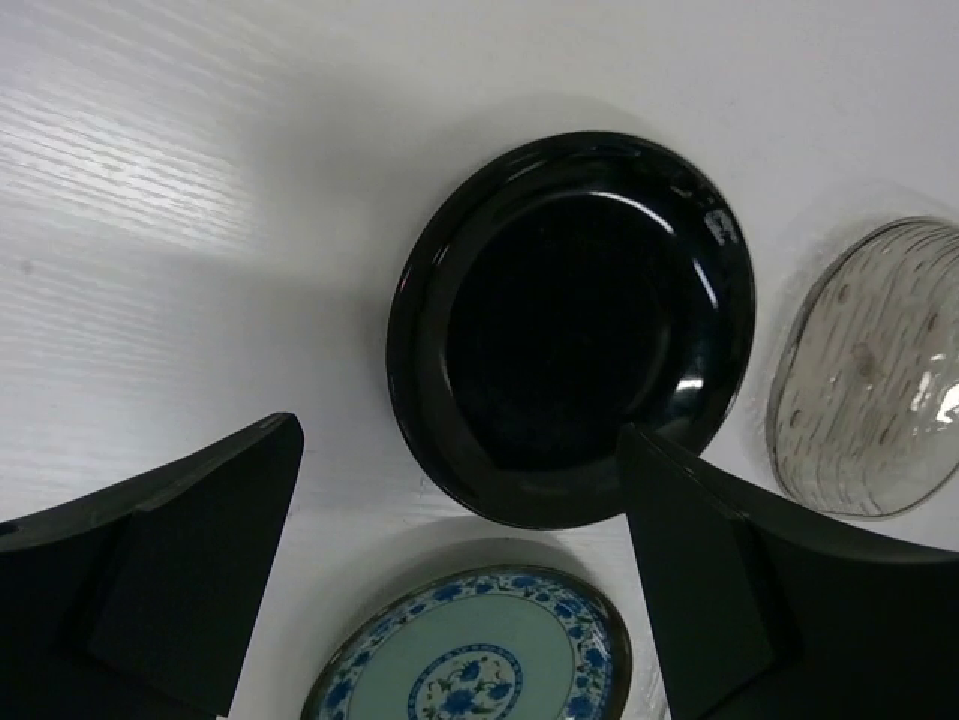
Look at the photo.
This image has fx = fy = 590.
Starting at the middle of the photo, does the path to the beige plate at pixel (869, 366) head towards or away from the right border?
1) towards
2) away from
1) towards

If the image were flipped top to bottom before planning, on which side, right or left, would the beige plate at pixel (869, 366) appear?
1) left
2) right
2) right

